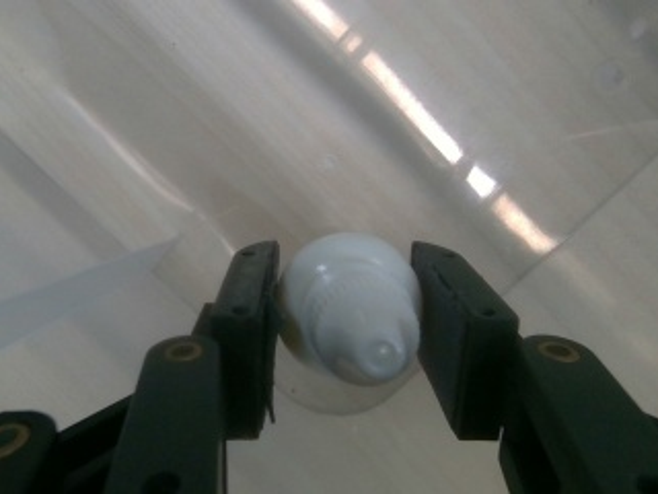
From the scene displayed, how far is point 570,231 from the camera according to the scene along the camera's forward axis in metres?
0.15

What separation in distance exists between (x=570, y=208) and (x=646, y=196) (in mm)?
24

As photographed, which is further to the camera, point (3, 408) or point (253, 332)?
point (3, 408)

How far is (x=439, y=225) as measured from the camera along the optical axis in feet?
0.50

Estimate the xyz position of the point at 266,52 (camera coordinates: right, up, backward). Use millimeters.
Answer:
(-20, 62, -142)

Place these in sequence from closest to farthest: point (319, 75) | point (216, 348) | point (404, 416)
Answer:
point (216, 348) → point (319, 75) → point (404, 416)

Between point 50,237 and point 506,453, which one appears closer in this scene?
point 506,453

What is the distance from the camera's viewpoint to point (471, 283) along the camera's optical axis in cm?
8.7

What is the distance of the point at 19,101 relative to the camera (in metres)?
0.14

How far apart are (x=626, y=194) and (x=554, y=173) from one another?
2.5 cm

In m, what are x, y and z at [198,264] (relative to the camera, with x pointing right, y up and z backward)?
(-0.046, -0.006, -0.153)

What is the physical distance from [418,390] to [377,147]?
87 mm

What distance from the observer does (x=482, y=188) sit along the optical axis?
15.1cm

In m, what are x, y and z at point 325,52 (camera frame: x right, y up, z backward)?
(-0.001, 0.062, -0.142)

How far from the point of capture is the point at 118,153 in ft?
0.48

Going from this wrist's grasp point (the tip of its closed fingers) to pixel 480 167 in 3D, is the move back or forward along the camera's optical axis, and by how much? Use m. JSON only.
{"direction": "forward", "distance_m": 0.037}

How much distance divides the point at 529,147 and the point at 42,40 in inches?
6.41

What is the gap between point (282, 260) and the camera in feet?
0.50

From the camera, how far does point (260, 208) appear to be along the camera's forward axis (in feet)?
0.49

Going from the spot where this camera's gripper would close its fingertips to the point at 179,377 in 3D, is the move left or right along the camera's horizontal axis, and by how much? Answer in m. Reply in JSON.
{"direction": "left", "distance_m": 0.023}

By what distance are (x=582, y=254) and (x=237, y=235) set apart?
0.12m

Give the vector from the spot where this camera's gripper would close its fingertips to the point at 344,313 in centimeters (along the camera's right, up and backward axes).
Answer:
(0.1, -0.5, 3.4)

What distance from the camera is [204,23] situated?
140mm

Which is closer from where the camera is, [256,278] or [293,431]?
[256,278]

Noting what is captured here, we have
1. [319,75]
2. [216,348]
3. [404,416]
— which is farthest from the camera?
[404,416]

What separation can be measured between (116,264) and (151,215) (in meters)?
0.02

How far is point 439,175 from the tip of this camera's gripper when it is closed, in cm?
5.9
